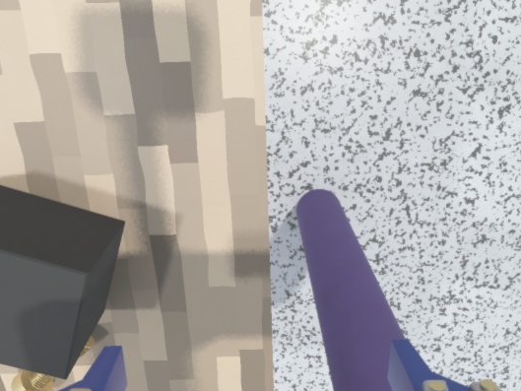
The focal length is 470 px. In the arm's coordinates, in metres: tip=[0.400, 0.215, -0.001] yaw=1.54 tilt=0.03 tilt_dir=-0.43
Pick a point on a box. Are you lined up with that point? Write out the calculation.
Box: at (27, 278)
Spot straight below the gripper: (257, 262)
Gap right in the picture ≈ -0.087 m
Gap up in the picture ≈ 0.022 m (measured in the arm's xy plane; from this camera angle, the point appears below the landing spot)
Picture right, in the arm's axes = (cos(yaw), sin(yaw)) = (cos(1.54), sin(1.54)) = (0.031, 1.000)
Picture up, in the arm's axes = (-sin(yaw), cos(yaw)) = (-1.000, 0.031)
Move = gap right × picture right + gap up × picture up = -0.087 × (0.031, 1.000) + 0.022 × (-1.000, 0.031) = (-0.025, -0.086) m
Goal = tip + move = (0.400, 0.215) + (-0.025, -0.086) = (0.375, 0.129) m
Distance to move = √((-0.025)² + (-0.086)²) = 0.090 m
Lined up (within 0.02 m)? 0.090 ≥ 0.02, so no
